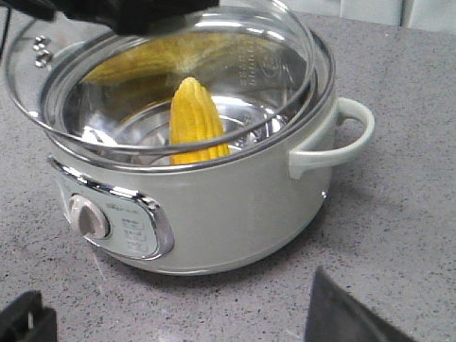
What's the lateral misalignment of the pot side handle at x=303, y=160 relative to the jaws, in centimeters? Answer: Right 8.5 cm.
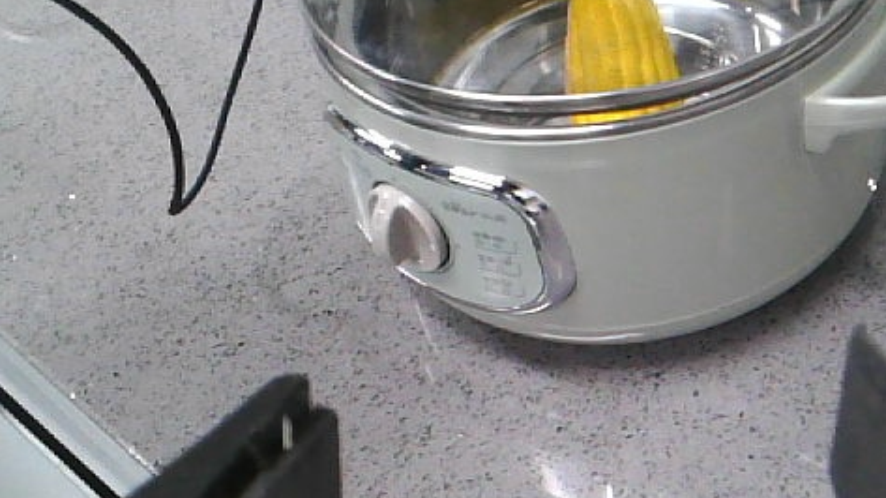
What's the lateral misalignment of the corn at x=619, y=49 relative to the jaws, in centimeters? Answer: Right 2.0 cm.
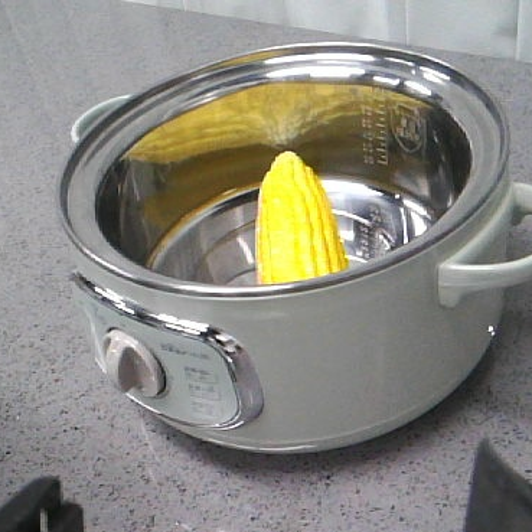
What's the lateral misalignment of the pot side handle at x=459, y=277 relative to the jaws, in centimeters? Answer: Right 8.5 cm.
